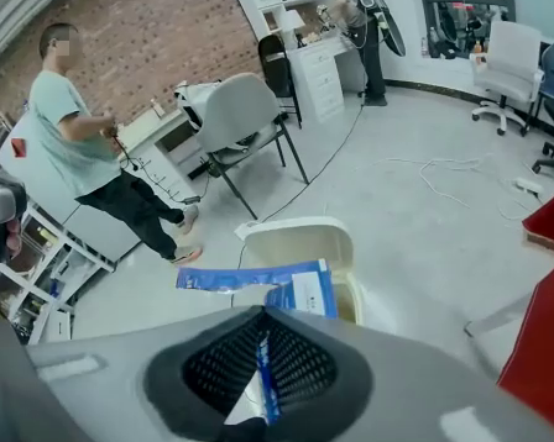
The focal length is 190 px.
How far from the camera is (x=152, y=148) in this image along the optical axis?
1.227 meters

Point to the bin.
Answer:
[306, 241]

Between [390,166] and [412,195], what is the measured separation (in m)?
0.283

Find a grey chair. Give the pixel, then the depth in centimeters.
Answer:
[239,121], 77.5 centimeters

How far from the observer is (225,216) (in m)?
1.357

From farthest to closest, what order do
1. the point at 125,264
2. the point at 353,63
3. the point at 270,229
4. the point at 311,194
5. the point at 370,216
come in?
the point at 353,63 → the point at 125,264 → the point at 311,194 → the point at 370,216 → the point at 270,229

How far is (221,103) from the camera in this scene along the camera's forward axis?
67.7 centimetres

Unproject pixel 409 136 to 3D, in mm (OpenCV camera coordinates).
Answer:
(1014, -630, 1184)

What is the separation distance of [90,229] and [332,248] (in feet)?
6.354

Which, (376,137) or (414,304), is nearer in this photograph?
(414,304)

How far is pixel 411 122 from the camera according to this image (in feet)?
4.207

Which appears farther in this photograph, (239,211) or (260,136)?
(239,211)

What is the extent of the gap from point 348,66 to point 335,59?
187 mm

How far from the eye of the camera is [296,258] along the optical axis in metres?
0.369

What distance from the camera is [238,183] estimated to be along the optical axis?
155.3 centimetres

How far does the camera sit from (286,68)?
1.420 m

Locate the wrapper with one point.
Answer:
[287,287]

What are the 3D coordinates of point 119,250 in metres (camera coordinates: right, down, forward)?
(-1.517, 0.292, 1.439)

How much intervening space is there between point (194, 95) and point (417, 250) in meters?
1.191

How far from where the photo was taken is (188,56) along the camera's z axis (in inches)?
52.06

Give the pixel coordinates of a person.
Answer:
(78, 138)
